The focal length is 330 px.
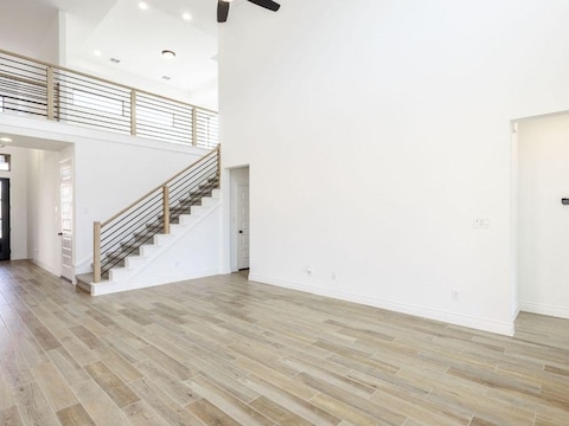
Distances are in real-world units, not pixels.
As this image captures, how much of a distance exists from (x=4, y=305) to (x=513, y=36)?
7.16 m

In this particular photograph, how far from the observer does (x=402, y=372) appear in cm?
267

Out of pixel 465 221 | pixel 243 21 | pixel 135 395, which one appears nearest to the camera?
pixel 135 395

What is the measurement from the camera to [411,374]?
2.63 m

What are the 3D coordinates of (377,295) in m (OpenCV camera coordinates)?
(1.28, 1.13, 4.45)

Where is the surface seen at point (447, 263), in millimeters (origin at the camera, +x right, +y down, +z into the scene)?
(1930, 597, 3828)

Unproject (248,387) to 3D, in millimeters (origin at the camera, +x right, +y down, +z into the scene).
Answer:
(-270, 1313, 2456)

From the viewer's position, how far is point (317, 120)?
16.7 ft

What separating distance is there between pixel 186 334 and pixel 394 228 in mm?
2809

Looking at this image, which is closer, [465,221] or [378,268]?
[465,221]

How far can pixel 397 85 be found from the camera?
13.8 feet

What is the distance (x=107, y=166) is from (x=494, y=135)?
6.49 meters

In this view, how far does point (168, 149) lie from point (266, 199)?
296 cm

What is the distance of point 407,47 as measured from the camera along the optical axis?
413 centimetres

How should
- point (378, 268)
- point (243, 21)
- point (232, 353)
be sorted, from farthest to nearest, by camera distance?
point (243, 21) → point (378, 268) → point (232, 353)

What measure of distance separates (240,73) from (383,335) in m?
5.32

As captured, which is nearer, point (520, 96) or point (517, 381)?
point (517, 381)

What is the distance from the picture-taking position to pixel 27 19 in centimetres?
732

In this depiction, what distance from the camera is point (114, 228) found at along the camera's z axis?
6497 millimetres

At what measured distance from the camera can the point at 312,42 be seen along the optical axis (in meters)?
5.17

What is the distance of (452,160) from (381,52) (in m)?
1.78

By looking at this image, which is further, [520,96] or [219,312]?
[219,312]

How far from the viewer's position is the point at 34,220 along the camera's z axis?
8.62m
